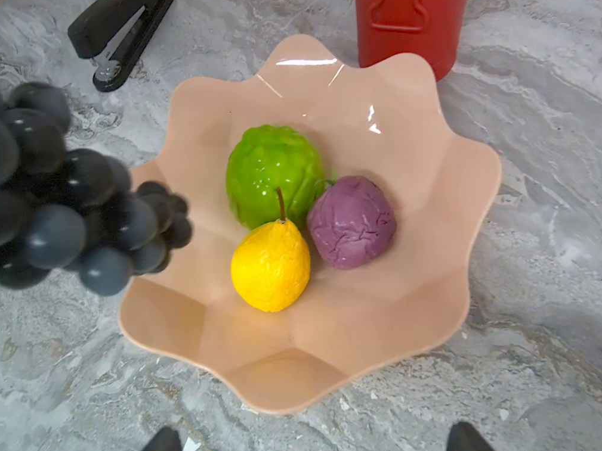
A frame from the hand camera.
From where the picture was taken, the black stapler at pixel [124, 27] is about 17.7 inches away.
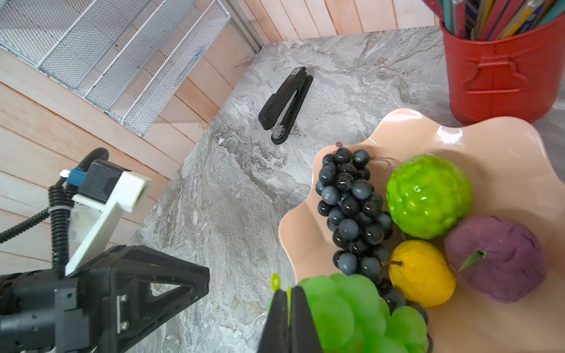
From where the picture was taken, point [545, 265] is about 6.5 inches away.
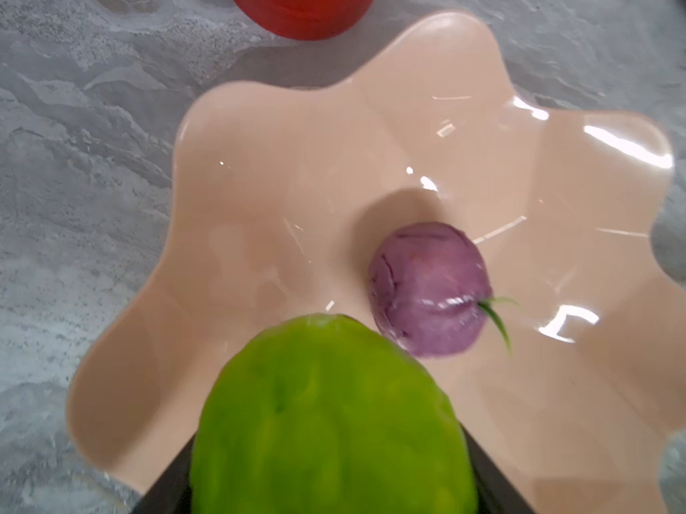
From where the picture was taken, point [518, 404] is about 7.0 inches away.
